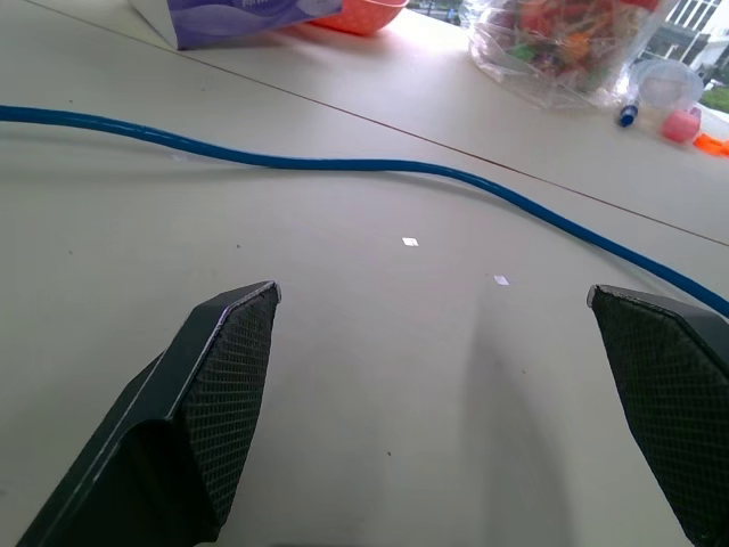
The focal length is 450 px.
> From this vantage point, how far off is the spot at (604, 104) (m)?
0.435
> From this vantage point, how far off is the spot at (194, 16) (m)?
0.243
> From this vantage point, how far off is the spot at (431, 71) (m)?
0.388
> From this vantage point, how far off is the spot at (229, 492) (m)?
0.071
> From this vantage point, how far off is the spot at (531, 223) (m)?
0.217
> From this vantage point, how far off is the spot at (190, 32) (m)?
0.250
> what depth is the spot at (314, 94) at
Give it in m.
0.261
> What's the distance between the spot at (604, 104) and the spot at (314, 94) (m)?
0.323
